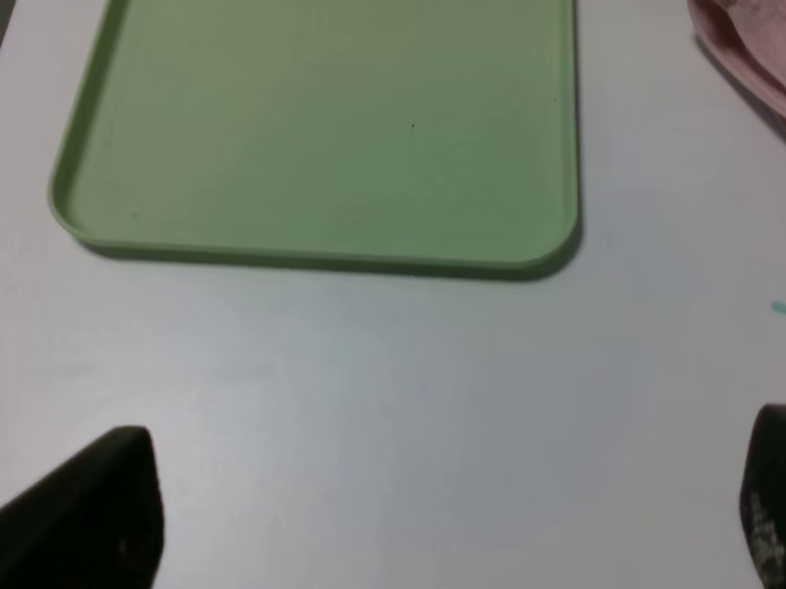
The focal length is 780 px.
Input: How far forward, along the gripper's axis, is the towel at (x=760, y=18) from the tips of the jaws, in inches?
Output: 13.9in
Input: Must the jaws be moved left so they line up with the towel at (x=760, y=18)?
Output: no
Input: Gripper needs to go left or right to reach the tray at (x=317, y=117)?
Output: left
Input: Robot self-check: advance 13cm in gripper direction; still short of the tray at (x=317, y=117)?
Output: yes
